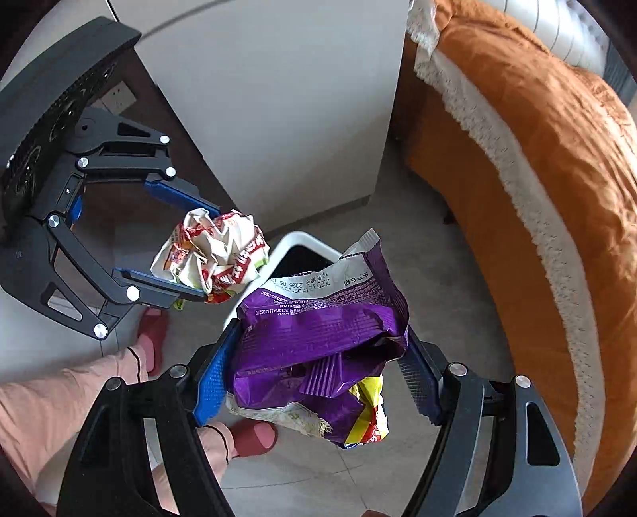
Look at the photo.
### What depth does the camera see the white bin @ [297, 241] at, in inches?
14.7 inches.

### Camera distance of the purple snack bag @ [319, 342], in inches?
3.3 inches.

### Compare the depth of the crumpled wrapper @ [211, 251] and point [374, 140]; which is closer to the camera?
The crumpled wrapper @ [211, 251].

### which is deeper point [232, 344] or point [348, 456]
Point [348, 456].

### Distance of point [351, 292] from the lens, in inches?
4.6 inches.

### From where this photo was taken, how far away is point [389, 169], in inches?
29.2 inches.

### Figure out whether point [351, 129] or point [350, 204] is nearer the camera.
Point [351, 129].

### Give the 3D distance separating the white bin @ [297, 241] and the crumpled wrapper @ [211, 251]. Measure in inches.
9.6 inches.

